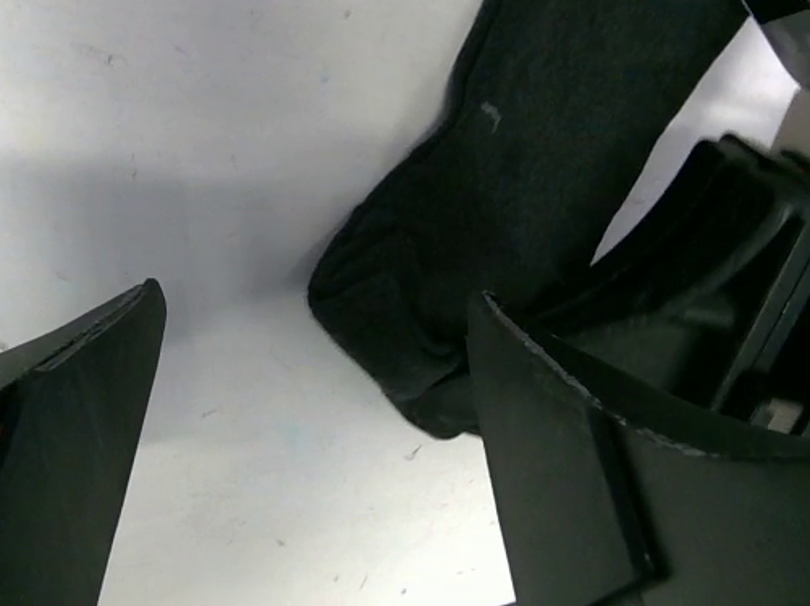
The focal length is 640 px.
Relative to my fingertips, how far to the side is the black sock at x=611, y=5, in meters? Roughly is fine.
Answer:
Right: 0.09 m.
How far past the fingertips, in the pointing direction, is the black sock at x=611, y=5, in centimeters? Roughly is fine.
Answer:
9 cm.
